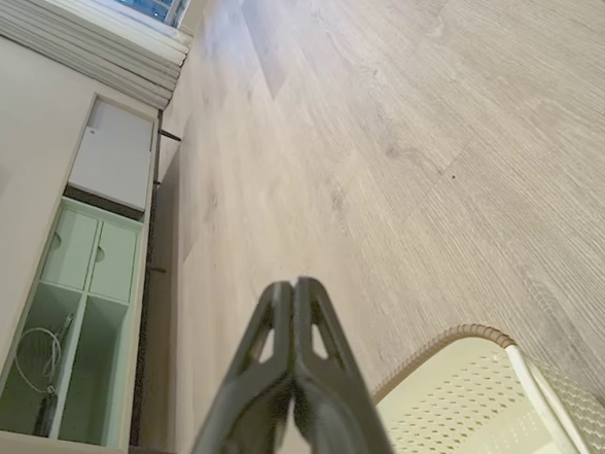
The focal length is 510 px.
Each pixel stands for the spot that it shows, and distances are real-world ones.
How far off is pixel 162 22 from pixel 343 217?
10.613ft

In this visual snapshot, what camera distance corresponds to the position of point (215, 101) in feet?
7.810

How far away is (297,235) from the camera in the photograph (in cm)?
119.9

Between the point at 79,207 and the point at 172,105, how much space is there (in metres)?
1.712

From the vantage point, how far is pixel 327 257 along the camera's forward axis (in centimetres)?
104.0

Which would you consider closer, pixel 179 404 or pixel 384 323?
pixel 384 323

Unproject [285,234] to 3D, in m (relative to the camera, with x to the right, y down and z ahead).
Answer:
(-0.041, 0.020, 1.262)

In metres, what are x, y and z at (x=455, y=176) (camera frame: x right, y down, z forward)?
(0.234, -0.076, 0.789)

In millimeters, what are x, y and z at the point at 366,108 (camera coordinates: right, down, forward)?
(139, -253, 1098)

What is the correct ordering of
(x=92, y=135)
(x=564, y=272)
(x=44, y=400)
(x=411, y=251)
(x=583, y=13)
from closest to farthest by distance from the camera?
(x=564, y=272)
(x=583, y=13)
(x=411, y=251)
(x=44, y=400)
(x=92, y=135)

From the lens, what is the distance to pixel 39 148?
2565 millimetres

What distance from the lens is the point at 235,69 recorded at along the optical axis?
7.406 ft

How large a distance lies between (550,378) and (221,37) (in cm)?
265.8

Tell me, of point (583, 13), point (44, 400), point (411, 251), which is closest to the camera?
point (583, 13)

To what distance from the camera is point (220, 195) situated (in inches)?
71.79

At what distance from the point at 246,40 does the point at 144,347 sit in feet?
4.548

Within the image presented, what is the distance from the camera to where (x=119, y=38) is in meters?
3.368

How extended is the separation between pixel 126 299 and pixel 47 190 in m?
0.963

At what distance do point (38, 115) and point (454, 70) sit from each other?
2.590 m

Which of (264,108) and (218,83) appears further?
(218,83)

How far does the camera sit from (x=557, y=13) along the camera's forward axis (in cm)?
70.3

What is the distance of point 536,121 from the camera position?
67.9 centimetres

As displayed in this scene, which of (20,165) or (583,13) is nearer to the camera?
(583,13)
